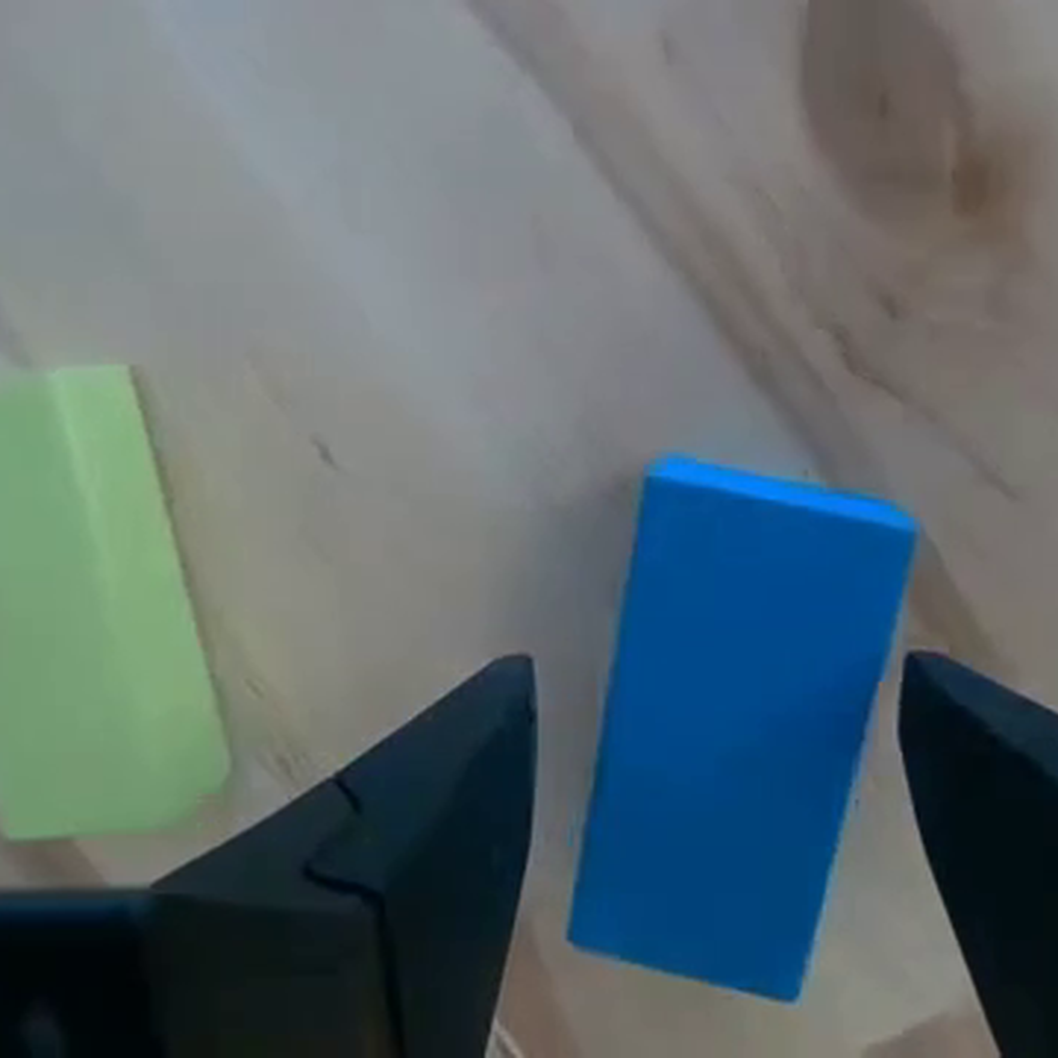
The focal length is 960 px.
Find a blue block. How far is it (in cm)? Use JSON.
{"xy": [768, 577], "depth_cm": 10.5}
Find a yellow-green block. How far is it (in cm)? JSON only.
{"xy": [22, 465], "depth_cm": 12.1}
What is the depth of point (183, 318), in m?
0.129
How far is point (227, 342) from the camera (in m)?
0.128
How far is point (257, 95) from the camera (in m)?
0.121
